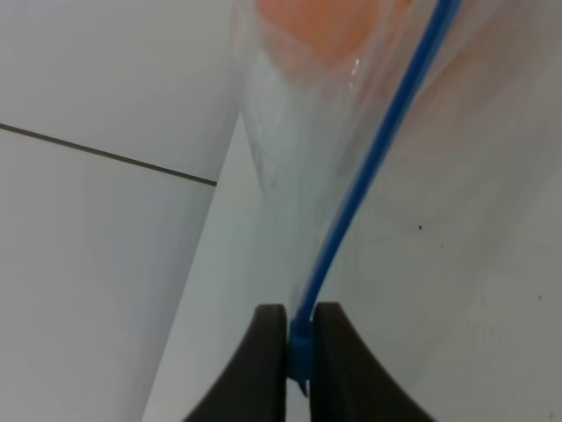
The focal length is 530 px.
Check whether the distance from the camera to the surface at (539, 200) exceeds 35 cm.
No
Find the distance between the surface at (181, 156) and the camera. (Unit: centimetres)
48.9 cm
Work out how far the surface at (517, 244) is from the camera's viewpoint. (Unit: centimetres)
19.4 cm
